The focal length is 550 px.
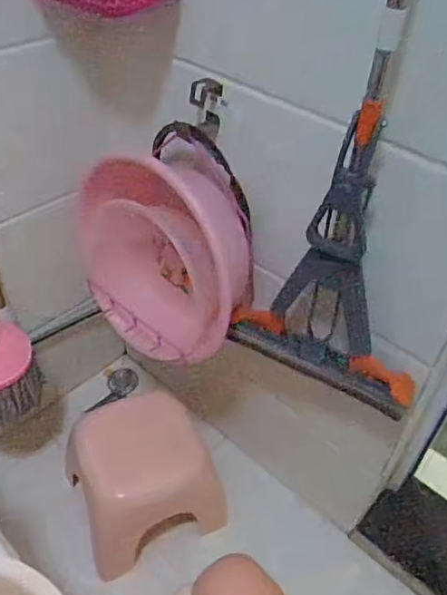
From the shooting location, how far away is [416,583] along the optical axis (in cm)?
112.3

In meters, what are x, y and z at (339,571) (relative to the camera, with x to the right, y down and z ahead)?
(0.257, 0.607, 1.227)

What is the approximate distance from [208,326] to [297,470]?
0.52 m

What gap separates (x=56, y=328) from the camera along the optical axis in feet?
4.08

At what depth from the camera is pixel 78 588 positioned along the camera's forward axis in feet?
3.58

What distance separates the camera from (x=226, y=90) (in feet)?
2.83

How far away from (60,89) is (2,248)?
0.35 metres

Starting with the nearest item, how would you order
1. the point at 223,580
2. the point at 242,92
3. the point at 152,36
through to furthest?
the point at 223,580
the point at 242,92
the point at 152,36

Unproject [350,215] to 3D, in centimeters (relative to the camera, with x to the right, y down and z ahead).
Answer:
(16.9, -10.9, 73.1)

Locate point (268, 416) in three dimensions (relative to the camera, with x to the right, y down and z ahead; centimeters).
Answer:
(10.2, 26.8, 124.3)

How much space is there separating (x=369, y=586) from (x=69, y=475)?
67.5 centimetres

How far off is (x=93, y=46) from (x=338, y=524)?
45.01 inches

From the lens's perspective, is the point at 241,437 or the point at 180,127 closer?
the point at 180,127

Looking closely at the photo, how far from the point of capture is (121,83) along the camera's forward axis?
1.12 meters

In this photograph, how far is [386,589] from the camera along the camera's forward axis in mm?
1158

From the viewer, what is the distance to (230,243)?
0.91 metres

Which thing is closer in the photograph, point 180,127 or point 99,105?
point 180,127

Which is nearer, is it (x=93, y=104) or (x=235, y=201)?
(x=235, y=201)

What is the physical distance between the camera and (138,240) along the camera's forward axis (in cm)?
104.7

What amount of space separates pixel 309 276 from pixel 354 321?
9.7cm

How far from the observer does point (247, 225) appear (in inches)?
35.78

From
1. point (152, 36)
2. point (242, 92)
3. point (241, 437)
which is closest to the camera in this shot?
point (242, 92)

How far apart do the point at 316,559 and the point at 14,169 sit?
42.44 inches
